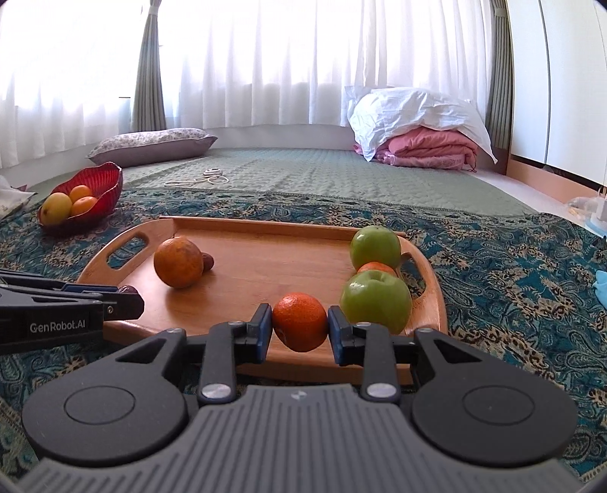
Q1. Quick one: depth of the spot at (442, 283)?
(A) 1274 millimetres
(B) 621 millimetres
(C) 302 millimetres
A1. (C) 302 millimetres

Q2. what is distance of the spot at (88, 113) to the camera
(A) 1095 millimetres
(B) 2058 millimetres
A2. (A) 1095 millimetres

Q3. So how far away from us is the spot at (476, 203) in this picture?
(A) 1351 millimetres
(B) 672 millimetres
A3. (B) 672 millimetres

Q4. which one closer to camera, the spot at (431, 130) or the spot at (448, 273)?
(A) the spot at (431, 130)
(B) the spot at (448, 273)
A4. (B) the spot at (448, 273)

Q5. Now find how far the spot at (88, 113) is from the spot at (431, 130).
(A) 2828 millimetres
(B) 1782 millimetres
A5. (B) 1782 millimetres

Q6. Which is nearer to the camera, would you say: the spot at (377, 63) or the spot at (320, 335)?
(A) the spot at (320, 335)
(B) the spot at (377, 63)
A6. (A) the spot at (320, 335)

Q7. Tell me the distance between the spot at (442, 283) and the spot at (476, 203).
(A) 513 millimetres
(B) 996 millimetres
(C) 1935 millimetres
A7. (A) 513 millimetres

Q8. Estimate how far the spot at (320, 335) lies from the spot at (377, 63) in the physical scene.
(A) 1699 millimetres
(B) 2822 millimetres
(C) 4687 millimetres
(D) 1023 millimetres
A8. (A) 1699 millimetres

